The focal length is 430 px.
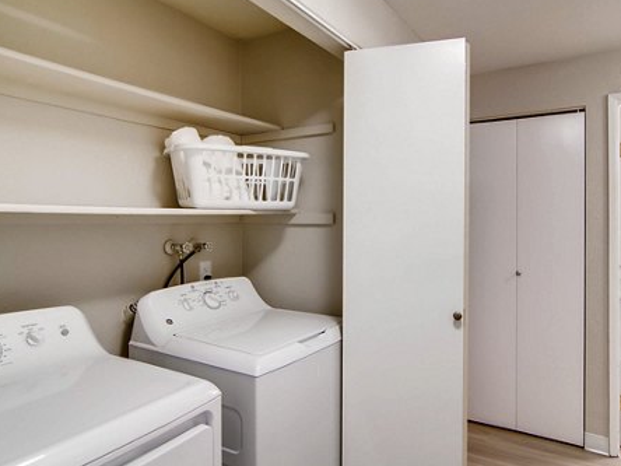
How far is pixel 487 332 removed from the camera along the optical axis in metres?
2.86

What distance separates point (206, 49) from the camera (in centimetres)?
221

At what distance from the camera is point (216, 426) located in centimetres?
125

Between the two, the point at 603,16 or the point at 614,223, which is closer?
the point at 603,16

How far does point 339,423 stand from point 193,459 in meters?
0.85

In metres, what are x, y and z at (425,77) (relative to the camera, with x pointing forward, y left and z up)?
(1.63, -0.45, 0.60)

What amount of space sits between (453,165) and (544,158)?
1.42m

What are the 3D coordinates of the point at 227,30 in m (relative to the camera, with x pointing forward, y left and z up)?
(2.27, 0.44, 1.09)

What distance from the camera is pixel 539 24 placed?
209cm

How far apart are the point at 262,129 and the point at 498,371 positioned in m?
2.19

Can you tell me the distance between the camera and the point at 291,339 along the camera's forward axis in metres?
1.64

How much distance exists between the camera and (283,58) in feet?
7.53

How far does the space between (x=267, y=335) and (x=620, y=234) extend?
7.04 feet

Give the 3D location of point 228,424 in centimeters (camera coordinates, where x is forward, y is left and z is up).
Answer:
(147, 27, -64)

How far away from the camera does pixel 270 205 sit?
1909 mm

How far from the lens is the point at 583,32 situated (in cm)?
217

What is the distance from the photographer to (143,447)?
108cm

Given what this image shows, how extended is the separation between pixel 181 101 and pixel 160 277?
81 centimetres

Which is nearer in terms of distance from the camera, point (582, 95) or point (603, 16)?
point (603, 16)

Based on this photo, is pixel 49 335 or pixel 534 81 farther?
pixel 534 81

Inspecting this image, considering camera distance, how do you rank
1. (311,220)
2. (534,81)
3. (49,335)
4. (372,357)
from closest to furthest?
(49,335) → (372,357) → (311,220) → (534,81)

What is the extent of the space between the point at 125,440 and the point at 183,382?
24 cm

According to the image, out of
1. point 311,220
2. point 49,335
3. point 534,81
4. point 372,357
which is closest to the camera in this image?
point 49,335
